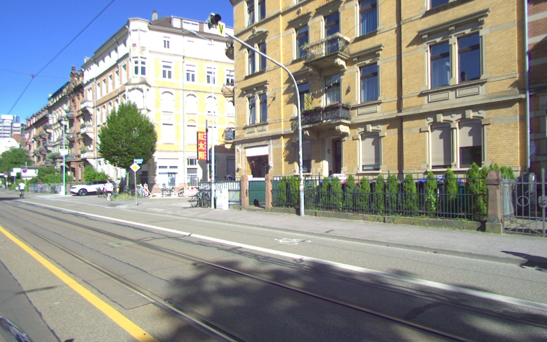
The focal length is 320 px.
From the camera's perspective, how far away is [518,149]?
41.4 ft

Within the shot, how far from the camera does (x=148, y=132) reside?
108ft

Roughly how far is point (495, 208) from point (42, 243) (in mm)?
11590

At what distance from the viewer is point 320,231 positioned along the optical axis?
9535 mm

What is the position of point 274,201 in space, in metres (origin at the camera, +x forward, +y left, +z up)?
(13.91, -0.03, -1.25)

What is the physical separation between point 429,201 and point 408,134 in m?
7.06

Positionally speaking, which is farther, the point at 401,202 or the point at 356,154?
the point at 356,154

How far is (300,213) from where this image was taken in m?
12.7

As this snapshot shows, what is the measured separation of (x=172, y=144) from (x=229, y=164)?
7694 mm

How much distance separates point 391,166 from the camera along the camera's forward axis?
16.4 metres

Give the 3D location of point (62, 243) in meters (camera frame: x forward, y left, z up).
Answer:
(8.38, 5.45, -1.81)

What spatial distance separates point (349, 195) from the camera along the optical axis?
11.7m

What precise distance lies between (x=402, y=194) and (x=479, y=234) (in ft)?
8.35

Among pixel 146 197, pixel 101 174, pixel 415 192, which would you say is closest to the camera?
pixel 415 192

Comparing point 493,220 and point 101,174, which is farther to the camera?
point 101,174

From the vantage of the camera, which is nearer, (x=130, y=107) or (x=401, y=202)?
(x=401, y=202)

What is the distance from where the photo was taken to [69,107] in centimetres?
5922

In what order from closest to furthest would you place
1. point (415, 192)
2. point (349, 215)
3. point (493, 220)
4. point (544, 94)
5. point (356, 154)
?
point (493, 220) < point (415, 192) < point (349, 215) < point (544, 94) < point (356, 154)

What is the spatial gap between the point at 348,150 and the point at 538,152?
8.37 metres

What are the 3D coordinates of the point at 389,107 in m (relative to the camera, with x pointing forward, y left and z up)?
(16.58, -5.94, 3.16)

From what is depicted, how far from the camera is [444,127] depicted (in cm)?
1474

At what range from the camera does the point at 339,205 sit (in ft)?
39.4

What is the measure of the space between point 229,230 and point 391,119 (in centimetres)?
1038
